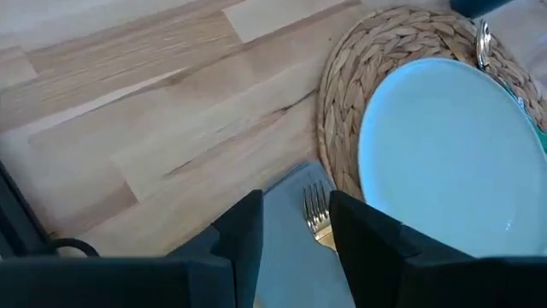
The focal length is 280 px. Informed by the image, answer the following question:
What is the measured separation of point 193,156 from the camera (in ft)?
0.834

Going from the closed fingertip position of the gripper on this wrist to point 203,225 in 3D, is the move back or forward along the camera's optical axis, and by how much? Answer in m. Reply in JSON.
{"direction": "forward", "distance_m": 0.136}

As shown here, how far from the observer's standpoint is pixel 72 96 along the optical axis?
235 mm

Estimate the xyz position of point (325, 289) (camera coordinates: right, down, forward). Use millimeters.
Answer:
(46, 124, 258)

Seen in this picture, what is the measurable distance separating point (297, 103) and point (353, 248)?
0.228 m

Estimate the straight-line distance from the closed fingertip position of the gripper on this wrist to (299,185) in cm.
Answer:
16.3

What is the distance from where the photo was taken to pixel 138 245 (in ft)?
0.748

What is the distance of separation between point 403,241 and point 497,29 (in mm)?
516

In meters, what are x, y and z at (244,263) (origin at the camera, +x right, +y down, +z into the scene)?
(-0.008, 0.026, 0.068)

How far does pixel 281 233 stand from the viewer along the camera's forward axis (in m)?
0.256

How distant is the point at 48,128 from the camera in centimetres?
22.5

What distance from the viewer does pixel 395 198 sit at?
0.970 ft

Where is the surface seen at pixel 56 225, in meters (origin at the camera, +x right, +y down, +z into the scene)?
(-0.171, 0.054, 0.214)

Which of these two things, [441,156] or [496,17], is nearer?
[441,156]

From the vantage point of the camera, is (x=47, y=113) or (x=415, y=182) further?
(x=415, y=182)

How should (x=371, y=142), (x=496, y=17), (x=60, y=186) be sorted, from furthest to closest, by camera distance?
(x=496, y=17) > (x=371, y=142) > (x=60, y=186)

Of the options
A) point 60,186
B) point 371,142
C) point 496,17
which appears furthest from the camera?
point 496,17

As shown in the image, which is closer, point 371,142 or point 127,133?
point 127,133

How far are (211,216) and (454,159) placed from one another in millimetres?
294

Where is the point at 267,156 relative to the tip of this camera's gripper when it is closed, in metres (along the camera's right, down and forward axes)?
(-0.019, -0.019, 0.165)

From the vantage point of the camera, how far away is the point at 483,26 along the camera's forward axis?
35.6 cm

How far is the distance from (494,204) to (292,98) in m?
0.279

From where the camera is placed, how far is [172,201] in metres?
0.242

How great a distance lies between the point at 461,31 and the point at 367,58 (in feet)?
0.549

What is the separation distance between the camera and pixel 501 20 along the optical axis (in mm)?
426

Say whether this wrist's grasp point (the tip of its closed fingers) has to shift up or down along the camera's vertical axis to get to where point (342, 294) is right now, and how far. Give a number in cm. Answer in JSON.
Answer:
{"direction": "down", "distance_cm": 11.2}

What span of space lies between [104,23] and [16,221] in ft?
0.594
